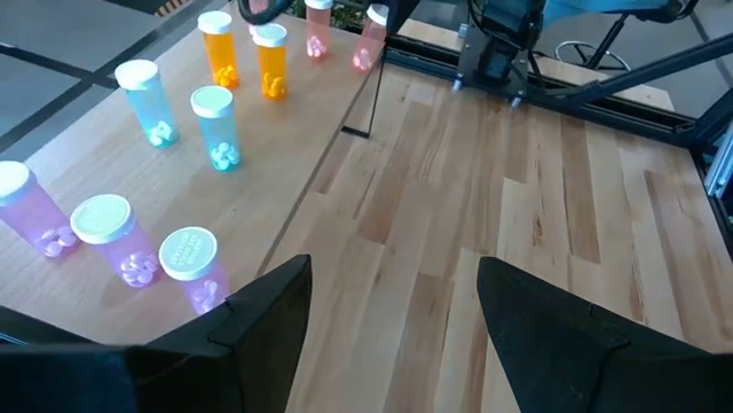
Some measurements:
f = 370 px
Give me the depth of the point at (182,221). 25.7 cm
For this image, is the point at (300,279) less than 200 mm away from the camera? Yes
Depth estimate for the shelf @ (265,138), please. 31.7 cm
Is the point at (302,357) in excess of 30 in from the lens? No
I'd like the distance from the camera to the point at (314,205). 46.5 cm
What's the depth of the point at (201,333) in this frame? 6.1 cm
